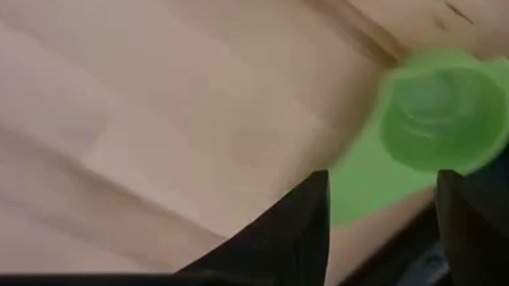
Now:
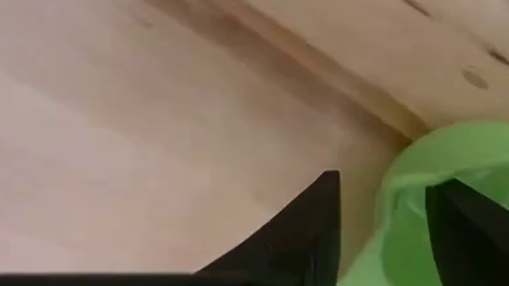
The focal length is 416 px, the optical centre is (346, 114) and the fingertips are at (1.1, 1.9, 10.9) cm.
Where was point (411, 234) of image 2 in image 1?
[396, 119]
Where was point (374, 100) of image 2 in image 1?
[377, 33]
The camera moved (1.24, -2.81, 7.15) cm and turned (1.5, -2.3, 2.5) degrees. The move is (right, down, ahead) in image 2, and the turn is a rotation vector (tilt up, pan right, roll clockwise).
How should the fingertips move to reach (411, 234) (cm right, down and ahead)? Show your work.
Same point in image 1: (396, 119)
Lens distortion: small
Corrected for the turn = (396, 119) rotated by (-1.5, 2.3, -2.5) degrees = (413, 127)
Shift in y = 127 - 234 = -107 px
Pixels from centre = 127 - 114 = 13 px
Depth = (focal length · move down - pixels from centre · move ahead) / shift = (416 · (-2.81) - 13 · 7.15) / (-107) = (-1168.96 - 92.95) / (-107) = -1261.91 / (-107) = 11.8 cm
Right of the camera = (x - centre x) · depth / focal length = (411 - 346) · 11.8 / 416 = 1.8 cm
Down from the camera = (y - centre y) · depth / focal length = (234 - 114) · 11.8 / 416 = 3.4 cm
Offset = (right, down, depth) - fingertips = (1.8, 3.4, 11.8) - (1.1, 1.9, 10.9) = (0.7, 1.5, 0.9) cm
Would the fingertips close on that exact spot? maybe
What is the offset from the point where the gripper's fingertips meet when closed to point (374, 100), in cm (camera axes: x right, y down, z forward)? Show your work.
Same point in image 1: (377, 33)
Lens distortion: small
Corrected for the turn = (377, 33) rotated by (-1.5, 2.3, -2.5) degrees = (390, 42)
Shift in y = 42 - 100 = -58 px
Pixels from centre = 42 - 114 = -72 px
Depth = (focal length · move down - pixels from centre · move ahead) / shift = (416 · (-2.81) - (-72) · 7.15) / (-58) = (-1168.96 - (-514.8)) / (-58) = -654.16 / (-58) = 11.3 cm
Right of the camera = (x - centre x) · depth / focal length = (374 - 346) · 11.3 / 416 = 0.8 cm
Down from the camera = (y - centre y) · depth / focal length = (100 - 114) · 11.3 / 416 = -0.4 cm
Offset = (right, down, depth) - fingertips = (0.8, -0.4, 11.3) - (1.1, 1.9, 10.9) = (-0.3, -2.3, 0.4) cm
Would the fingertips close on that exact spot? no
